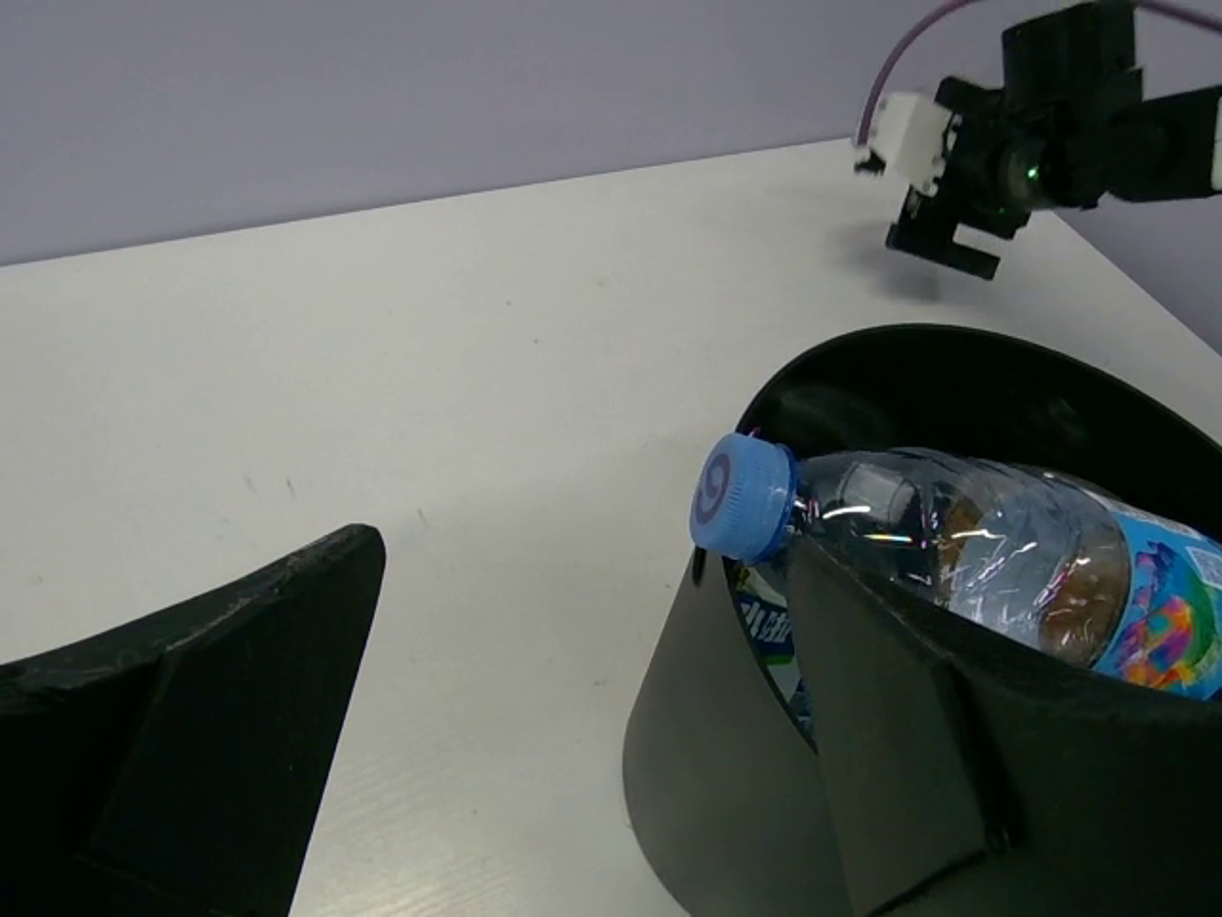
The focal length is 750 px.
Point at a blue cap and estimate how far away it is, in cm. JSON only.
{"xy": [749, 478], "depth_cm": 17.7}
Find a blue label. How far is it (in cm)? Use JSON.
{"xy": [1165, 648], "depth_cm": 18.4}
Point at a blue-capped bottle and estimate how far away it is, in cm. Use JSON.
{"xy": [1110, 587], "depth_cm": 18.3}
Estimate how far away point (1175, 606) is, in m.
0.184
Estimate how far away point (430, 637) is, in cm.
42.8
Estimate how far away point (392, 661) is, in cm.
41.6
